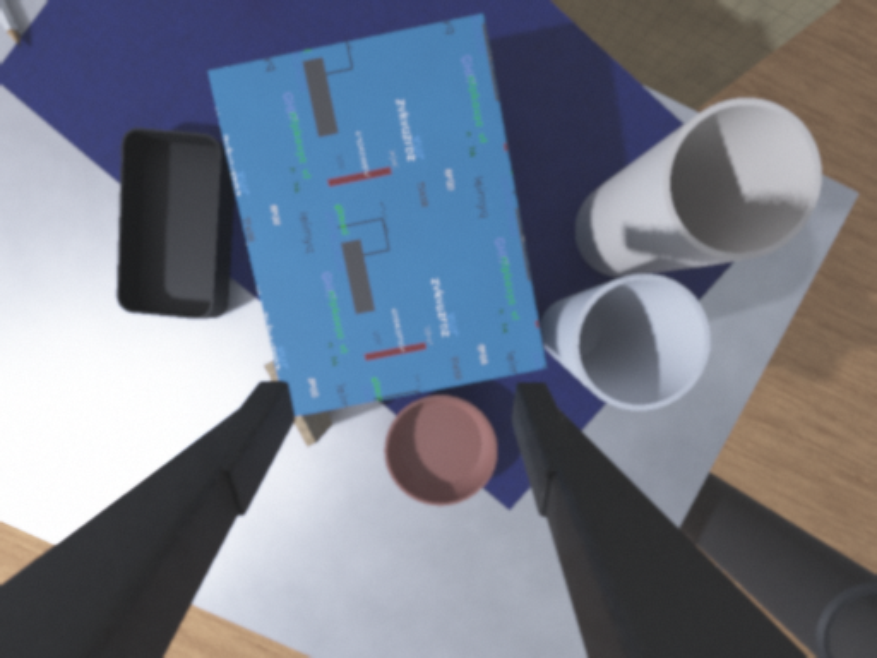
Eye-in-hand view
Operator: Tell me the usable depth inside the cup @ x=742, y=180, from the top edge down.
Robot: 118mm.
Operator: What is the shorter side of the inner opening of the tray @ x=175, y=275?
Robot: 72mm.
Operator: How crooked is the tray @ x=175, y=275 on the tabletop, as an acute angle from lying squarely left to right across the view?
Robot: 85°.
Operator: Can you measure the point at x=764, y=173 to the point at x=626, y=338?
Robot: 122mm.
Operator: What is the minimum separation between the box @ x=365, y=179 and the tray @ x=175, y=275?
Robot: 29mm.
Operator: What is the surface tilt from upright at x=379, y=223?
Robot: 90°.
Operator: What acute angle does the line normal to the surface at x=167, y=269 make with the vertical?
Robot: 0°.
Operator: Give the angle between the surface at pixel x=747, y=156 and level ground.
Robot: 90°.
